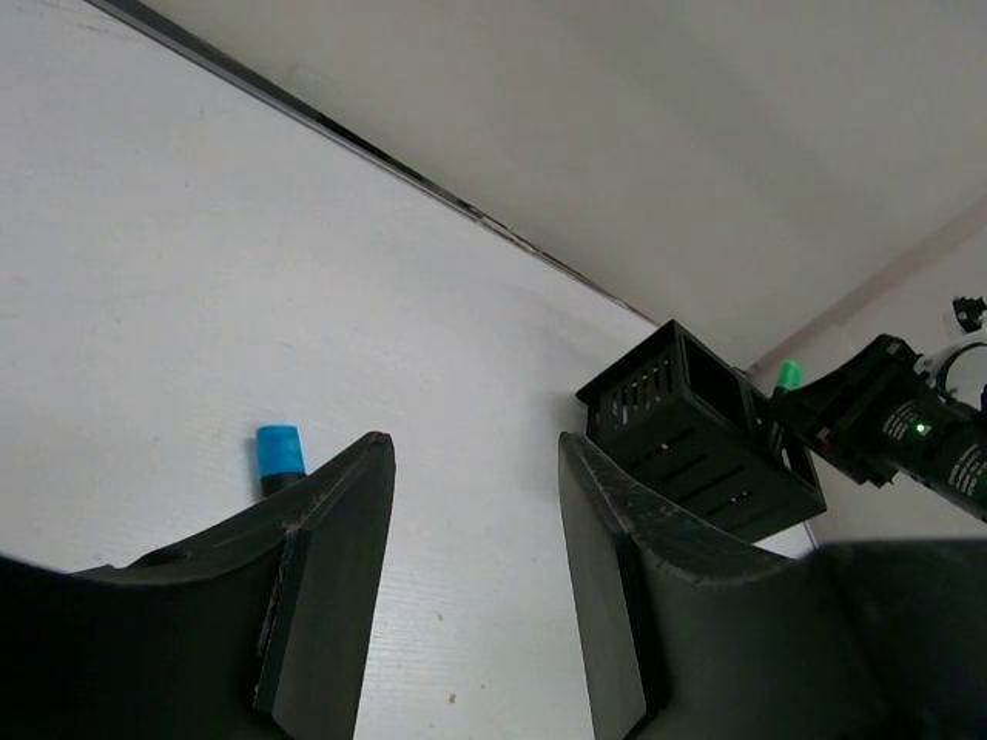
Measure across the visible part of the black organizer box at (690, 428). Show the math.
Physical size ≈ 21.2 cm
Edges: (618, 362), (793, 523)
Size in the image = √((793 − 618)² + (523 − 362)²) = 238 px
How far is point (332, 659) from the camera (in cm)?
9.6
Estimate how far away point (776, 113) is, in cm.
66.3
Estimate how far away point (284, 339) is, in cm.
42.0
